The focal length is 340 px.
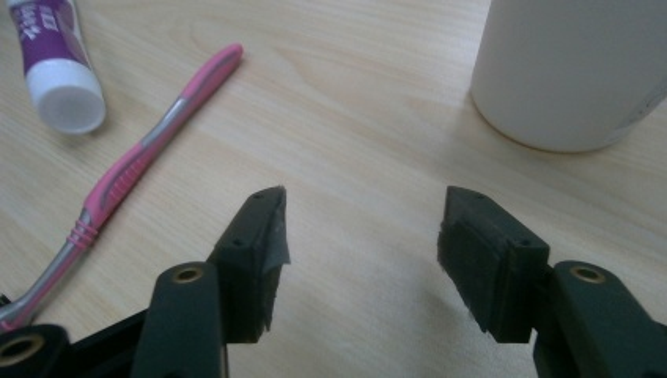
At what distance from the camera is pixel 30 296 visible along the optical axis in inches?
5.35

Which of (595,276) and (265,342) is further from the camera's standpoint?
(265,342)

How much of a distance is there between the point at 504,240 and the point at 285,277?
83 millimetres

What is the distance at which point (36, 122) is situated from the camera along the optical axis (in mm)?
197

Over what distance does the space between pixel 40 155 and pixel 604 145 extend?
0.895ft

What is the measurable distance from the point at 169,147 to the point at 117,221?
0.043 metres

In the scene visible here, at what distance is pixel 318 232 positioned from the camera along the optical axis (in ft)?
0.451

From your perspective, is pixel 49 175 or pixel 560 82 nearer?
pixel 560 82

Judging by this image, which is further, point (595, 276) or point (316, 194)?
point (316, 194)

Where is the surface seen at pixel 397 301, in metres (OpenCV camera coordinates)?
(0.022, 0.039, 0.120)

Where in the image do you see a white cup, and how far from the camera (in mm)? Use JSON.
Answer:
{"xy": [574, 71], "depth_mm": 115}

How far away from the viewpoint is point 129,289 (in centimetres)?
13.7

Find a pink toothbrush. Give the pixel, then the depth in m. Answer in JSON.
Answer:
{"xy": [143, 158], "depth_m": 0.165}

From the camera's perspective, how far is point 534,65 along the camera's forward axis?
0.399 feet

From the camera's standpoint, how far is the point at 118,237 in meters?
0.150

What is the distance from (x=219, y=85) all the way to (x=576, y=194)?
178 millimetres

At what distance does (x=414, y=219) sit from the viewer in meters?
0.134

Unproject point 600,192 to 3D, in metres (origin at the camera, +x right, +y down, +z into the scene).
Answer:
(0.102, 0.001, 0.129)

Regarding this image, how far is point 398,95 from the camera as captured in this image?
6.63 inches
